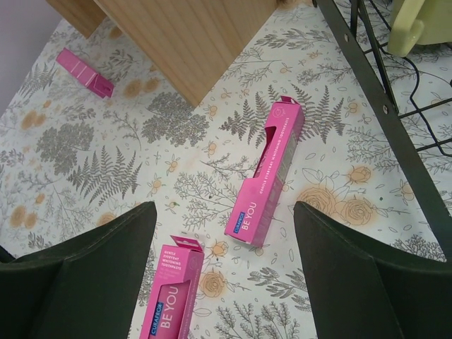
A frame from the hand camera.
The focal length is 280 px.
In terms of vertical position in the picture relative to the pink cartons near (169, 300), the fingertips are further up.
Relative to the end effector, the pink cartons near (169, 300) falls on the left.
